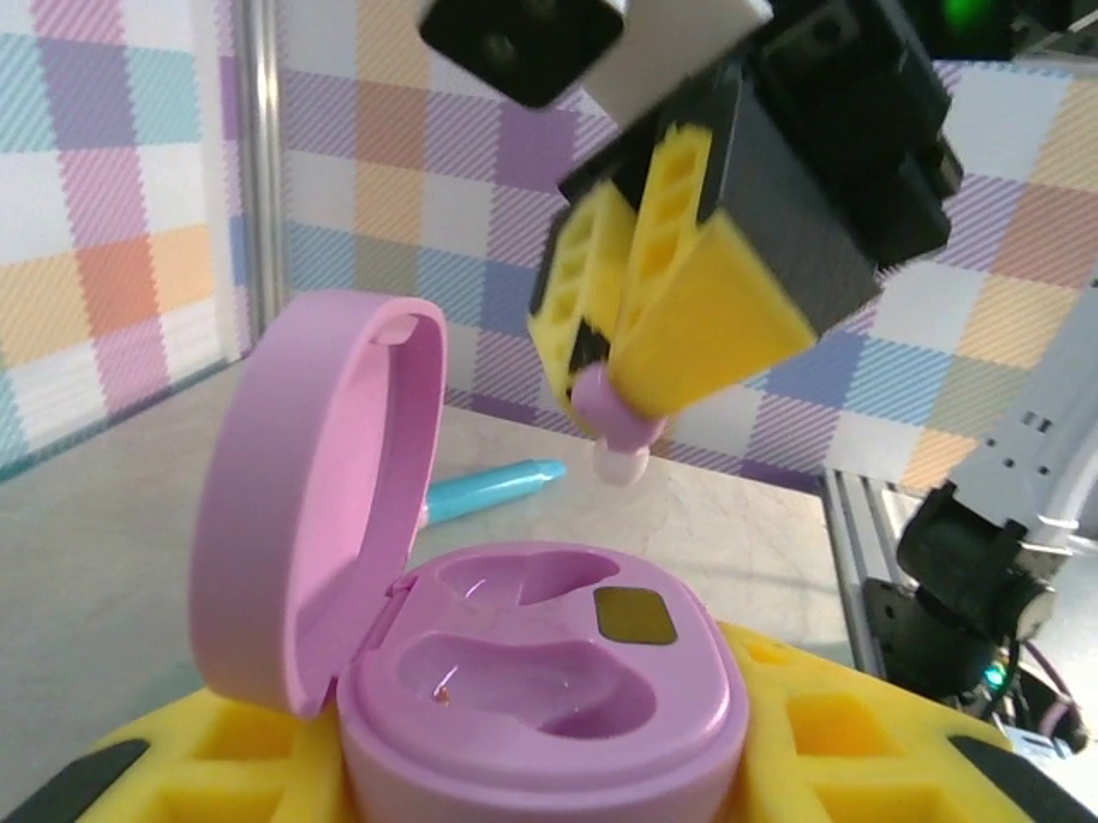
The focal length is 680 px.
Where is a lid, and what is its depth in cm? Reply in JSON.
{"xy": [268, 492], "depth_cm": 5.1}
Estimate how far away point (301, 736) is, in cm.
6.1
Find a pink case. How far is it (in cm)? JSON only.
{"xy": [508, 672], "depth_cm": 6.9}
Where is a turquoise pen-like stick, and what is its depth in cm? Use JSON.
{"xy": [464, 496], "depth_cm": 59.0}
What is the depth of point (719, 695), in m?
0.061
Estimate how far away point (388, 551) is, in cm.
9.3
